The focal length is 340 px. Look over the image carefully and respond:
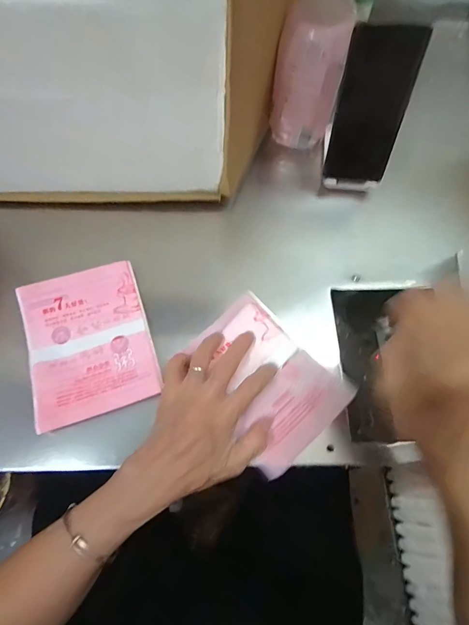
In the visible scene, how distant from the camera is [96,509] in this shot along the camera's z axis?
291 mm

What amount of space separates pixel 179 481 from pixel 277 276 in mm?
317

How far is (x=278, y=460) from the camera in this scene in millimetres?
343

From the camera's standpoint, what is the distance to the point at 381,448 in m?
0.35

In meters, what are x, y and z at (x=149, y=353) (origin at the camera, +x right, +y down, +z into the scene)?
(-0.092, 0.044, 0.371)

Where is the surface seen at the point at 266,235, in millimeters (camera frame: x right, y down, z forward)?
(48, -114, 508)

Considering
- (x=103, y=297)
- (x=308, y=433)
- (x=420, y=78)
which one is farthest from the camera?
(x=420, y=78)

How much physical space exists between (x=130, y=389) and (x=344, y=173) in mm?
377

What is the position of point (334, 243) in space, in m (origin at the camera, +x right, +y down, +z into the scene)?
(0.138, -0.096, 0.473)

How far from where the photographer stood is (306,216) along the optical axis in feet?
1.58

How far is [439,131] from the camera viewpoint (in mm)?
514

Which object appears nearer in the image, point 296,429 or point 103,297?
point 296,429

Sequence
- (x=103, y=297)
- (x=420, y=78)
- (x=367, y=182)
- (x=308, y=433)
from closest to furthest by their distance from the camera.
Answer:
(x=308, y=433)
(x=103, y=297)
(x=367, y=182)
(x=420, y=78)

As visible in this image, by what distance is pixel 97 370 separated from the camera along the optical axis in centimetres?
36.1

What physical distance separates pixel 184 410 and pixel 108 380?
0.10 meters

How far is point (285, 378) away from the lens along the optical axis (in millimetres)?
373

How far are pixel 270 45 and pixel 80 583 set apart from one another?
0.55m

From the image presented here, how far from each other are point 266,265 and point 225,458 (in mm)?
296

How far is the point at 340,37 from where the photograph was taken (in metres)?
0.37

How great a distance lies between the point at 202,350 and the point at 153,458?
110mm

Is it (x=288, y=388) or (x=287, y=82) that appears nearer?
(x=288, y=388)

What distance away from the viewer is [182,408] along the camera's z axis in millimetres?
316

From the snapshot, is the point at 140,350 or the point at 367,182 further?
the point at 367,182
